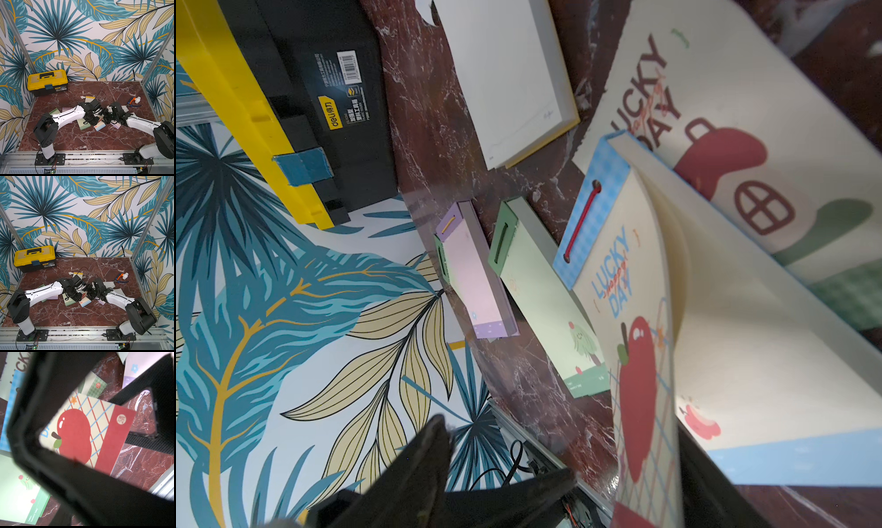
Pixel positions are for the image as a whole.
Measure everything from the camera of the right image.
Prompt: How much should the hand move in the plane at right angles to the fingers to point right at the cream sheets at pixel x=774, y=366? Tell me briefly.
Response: 79 mm right and 10 mm up.

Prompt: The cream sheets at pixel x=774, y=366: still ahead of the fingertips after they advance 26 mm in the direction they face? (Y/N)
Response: N.

